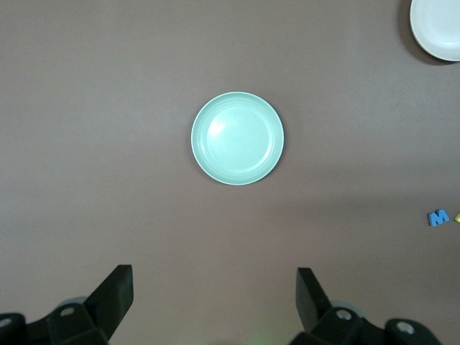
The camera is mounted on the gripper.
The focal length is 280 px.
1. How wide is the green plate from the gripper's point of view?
approx. 202 mm
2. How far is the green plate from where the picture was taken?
approx. 621 mm
